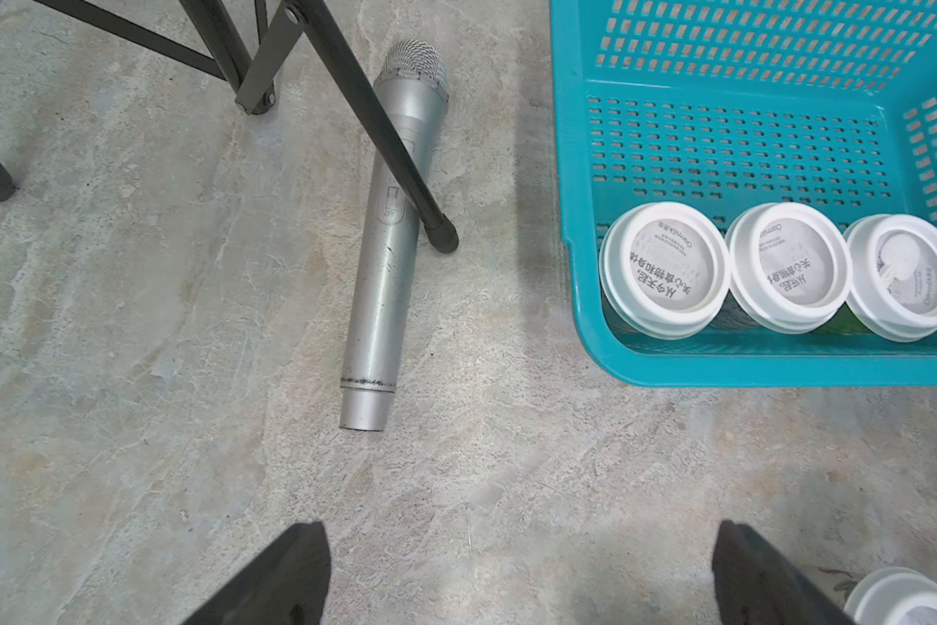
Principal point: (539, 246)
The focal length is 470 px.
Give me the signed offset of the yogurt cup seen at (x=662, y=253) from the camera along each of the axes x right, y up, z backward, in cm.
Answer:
7.5, 0.7, -25.9
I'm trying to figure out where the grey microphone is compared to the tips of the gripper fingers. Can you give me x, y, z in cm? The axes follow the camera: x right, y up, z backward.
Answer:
-7.0, 15.8, -19.9
